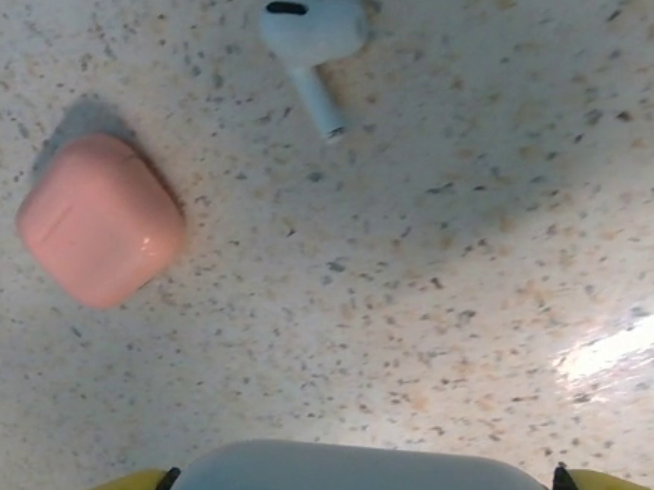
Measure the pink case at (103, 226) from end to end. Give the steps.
Actual size ≈ 4.3 cm
Endpoints: (52, 163), (147, 281)
Apparent size = sqrt((147 - 52)^2 + (281 - 163)^2) = 151 px
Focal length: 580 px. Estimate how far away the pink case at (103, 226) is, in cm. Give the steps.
Depth = focal length * actual size / apparent size = 580 * 4.3 / 151 = 16.5 cm
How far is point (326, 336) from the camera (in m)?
0.18
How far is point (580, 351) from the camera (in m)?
0.14
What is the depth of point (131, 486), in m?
0.08
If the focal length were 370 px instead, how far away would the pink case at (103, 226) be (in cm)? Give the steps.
Depth = focal length * actual size / apparent size = 370 * 4.3 / 151 = 10.5 cm
